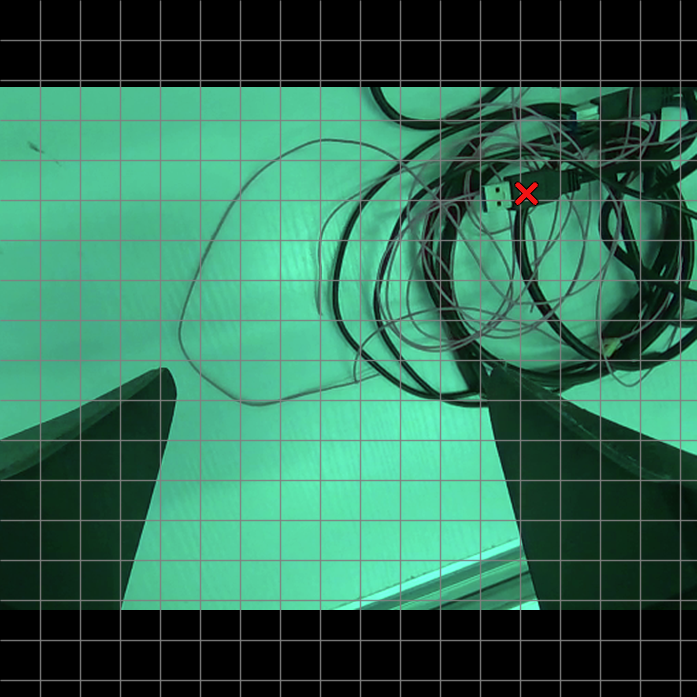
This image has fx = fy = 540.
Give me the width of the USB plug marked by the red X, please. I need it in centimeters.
1.6 cm
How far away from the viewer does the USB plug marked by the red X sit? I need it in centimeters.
23.8 cm
